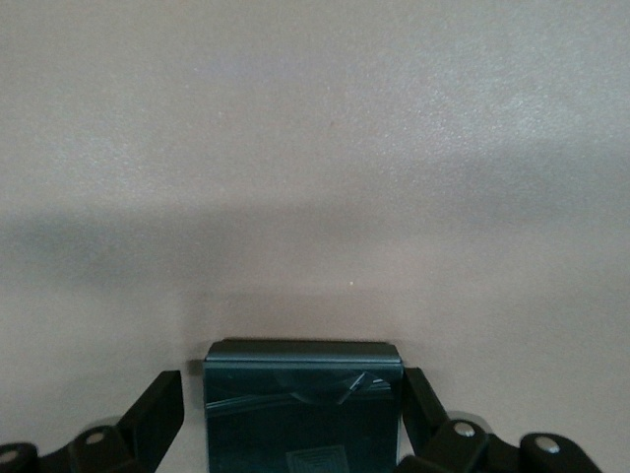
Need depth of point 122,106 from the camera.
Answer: It's roughly 13.5 cm from the lens.
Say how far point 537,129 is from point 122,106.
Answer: Somewhere around 14.9 cm.
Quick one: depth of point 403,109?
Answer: Approximately 13.4 cm.
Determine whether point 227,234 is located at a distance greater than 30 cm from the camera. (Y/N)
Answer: N
